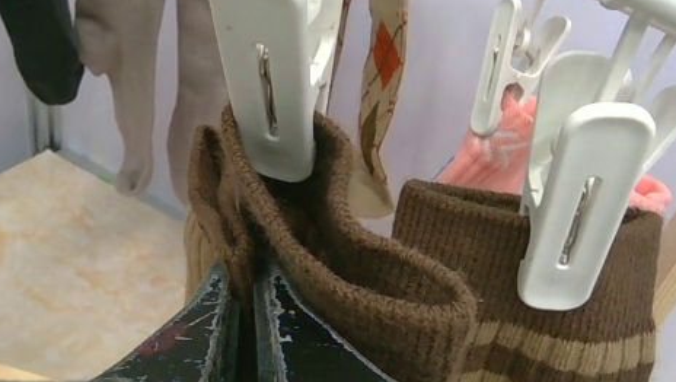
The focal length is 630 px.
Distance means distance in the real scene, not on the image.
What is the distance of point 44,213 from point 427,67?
448 millimetres

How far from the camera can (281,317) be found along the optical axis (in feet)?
0.33

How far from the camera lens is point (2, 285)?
58.4 cm

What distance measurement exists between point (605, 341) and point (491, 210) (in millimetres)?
48

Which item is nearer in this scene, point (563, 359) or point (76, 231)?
point (563, 359)

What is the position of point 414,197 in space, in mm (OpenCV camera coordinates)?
(19, 2, 162)

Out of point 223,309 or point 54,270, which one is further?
point 54,270

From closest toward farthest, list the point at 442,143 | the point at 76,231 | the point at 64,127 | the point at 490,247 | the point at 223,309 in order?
the point at 223,309 → the point at 490,247 → the point at 442,143 → the point at 76,231 → the point at 64,127

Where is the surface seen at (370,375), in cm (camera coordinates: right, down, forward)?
(0.4, 2.3, 8.0)

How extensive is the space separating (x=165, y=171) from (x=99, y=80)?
5.46 inches

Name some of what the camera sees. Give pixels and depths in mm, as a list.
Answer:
- plain brown sock (364, 263): 124 mm
- brown-cream striped sock (554, 334): 169 mm

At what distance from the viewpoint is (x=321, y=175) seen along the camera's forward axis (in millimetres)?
134

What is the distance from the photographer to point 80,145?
2.625 ft

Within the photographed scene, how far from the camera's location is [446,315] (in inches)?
4.45

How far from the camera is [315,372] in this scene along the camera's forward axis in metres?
0.08

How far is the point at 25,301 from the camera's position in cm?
57.6

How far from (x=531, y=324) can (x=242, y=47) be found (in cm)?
10.5

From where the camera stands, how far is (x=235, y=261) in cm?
12.9
